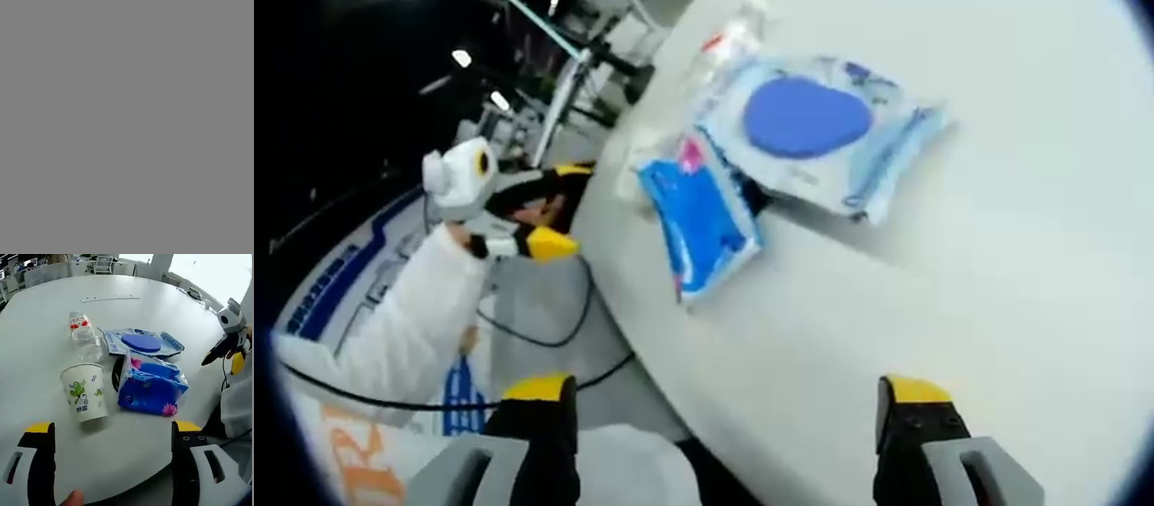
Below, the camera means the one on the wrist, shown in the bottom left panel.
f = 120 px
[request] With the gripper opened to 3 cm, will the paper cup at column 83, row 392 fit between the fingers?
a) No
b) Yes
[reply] a
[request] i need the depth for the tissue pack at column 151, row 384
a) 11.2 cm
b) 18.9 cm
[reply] b
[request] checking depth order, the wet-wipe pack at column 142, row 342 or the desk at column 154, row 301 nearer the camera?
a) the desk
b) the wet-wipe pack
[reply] b
